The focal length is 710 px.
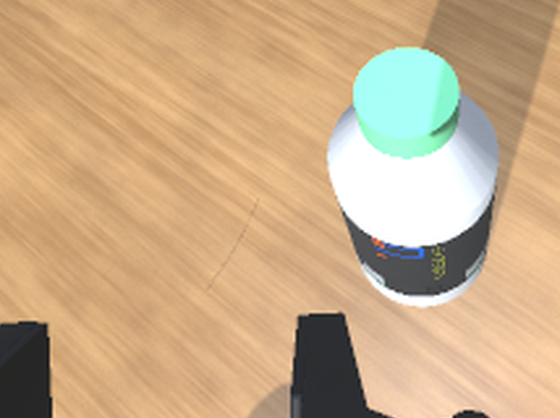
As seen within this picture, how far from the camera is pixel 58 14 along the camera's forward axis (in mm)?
404

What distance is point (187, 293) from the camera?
1.064ft

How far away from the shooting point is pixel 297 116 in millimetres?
347

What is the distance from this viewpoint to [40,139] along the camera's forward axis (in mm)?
373

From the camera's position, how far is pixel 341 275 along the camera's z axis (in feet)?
1.024

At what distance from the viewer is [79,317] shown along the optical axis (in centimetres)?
33.1

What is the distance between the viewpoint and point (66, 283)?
339mm

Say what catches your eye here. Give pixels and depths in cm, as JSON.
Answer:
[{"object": "bottle", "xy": [414, 178], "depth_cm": 20.9}]
